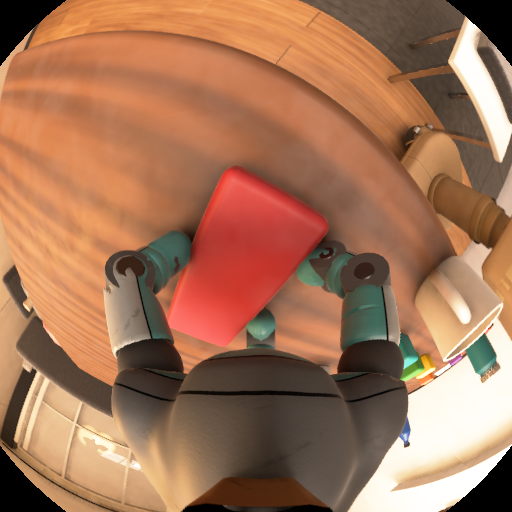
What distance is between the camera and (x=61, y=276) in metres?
0.145

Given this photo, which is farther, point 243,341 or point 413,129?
point 413,129

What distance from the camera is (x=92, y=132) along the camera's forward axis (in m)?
0.072

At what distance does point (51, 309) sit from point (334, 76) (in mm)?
1135

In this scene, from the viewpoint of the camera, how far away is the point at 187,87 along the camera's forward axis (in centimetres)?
6.6

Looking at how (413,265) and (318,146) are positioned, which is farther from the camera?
(413,265)

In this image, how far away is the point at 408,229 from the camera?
0.109 metres

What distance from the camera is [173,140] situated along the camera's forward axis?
0.083m

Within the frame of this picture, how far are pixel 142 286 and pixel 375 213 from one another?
0.433ft

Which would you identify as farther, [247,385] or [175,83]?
[175,83]

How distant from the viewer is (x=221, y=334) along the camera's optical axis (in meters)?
0.144

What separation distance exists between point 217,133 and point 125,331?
0.095m

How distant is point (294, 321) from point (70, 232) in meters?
0.220

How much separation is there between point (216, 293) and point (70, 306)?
0.843ft

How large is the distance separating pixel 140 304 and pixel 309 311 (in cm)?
13.4

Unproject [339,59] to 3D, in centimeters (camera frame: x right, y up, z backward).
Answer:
(35.0, 82.3, -44.2)

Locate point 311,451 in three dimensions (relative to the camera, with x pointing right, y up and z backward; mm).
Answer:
(9, -31, -18)

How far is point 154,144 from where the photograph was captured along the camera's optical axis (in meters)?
0.083

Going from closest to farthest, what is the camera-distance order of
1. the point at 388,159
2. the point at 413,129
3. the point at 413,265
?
the point at 388,159, the point at 413,265, the point at 413,129

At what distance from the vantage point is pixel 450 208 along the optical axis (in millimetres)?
411

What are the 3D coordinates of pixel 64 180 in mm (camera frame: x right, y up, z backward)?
(-148, 58, -86)

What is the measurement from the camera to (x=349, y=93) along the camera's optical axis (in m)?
0.535

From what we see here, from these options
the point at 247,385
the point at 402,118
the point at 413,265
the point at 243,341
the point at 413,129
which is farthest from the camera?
the point at 402,118
